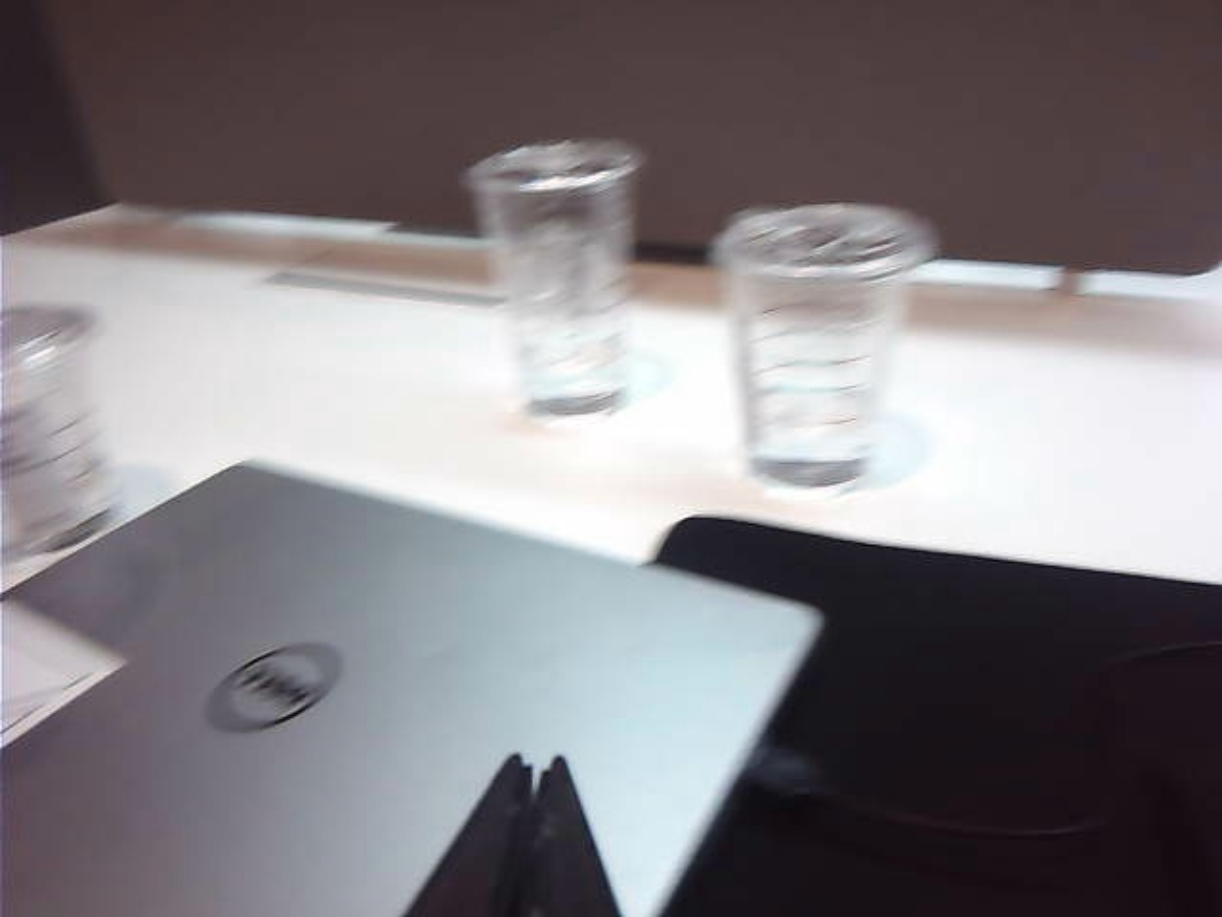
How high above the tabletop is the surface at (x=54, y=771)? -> approximately 2.1 cm
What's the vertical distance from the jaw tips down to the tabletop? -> approximately 15.7 cm
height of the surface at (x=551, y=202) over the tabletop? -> approximately 13.5 cm
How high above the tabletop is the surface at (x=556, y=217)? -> approximately 12.7 cm
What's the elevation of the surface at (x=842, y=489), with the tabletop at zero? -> approximately 0.0 cm
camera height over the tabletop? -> approximately 23.5 cm
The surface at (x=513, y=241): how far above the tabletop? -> approximately 11.4 cm
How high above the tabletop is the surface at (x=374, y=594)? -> approximately 2.2 cm
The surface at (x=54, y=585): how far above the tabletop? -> approximately 2.2 cm
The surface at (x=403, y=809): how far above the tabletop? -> approximately 2.1 cm
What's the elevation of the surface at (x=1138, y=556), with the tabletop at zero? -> approximately 0.0 cm
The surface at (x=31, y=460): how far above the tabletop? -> approximately 5.6 cm
